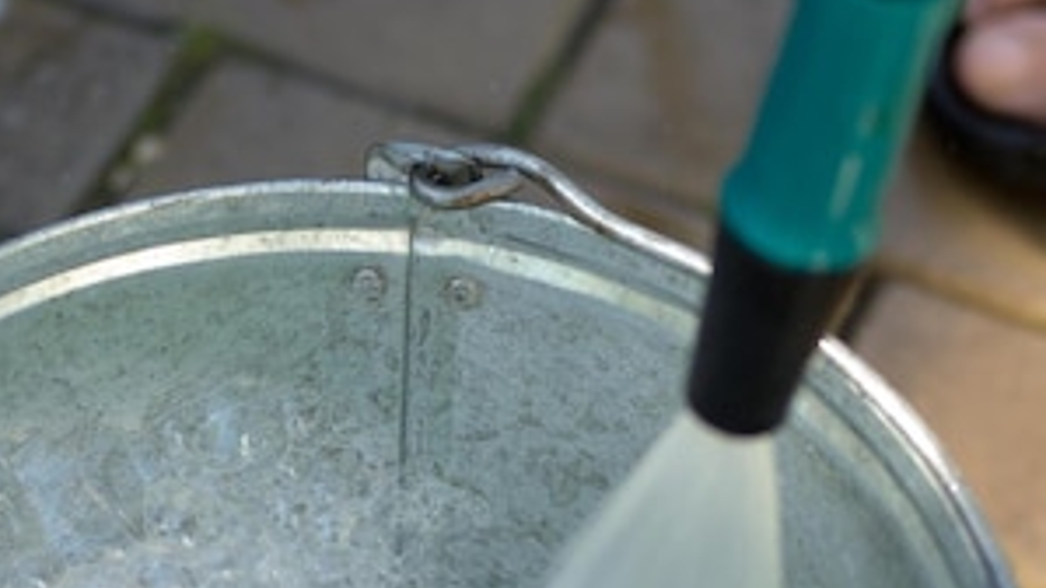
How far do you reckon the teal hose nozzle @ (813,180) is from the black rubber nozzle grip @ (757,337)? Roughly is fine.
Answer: 0.04 m
